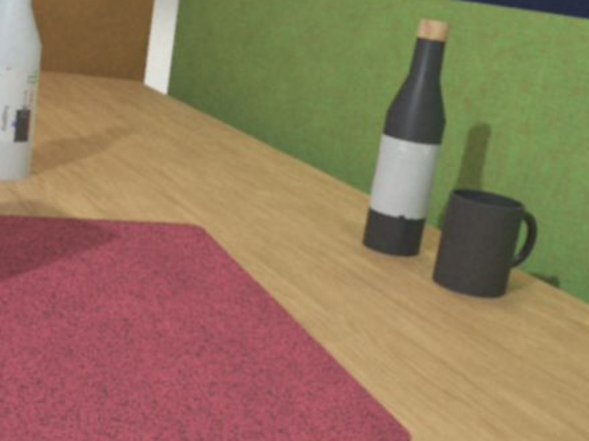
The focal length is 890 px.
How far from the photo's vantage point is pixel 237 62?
1.648 meters

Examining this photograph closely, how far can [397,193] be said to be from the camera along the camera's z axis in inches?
34.26

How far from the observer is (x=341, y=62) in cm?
134.2

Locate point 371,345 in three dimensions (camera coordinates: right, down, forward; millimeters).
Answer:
(56, 90, 642)

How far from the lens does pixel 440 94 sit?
0.862 meters

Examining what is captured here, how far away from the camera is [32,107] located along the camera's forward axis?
92.7cm

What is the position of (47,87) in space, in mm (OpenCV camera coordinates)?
(-437, -235, 1586)

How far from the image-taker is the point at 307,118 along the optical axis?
1424 mm

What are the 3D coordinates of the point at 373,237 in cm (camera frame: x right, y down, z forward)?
(7.9, 1.7, 89.1)

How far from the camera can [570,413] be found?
1.907ft

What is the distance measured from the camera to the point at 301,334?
0.634 m

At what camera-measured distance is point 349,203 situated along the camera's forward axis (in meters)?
1.080
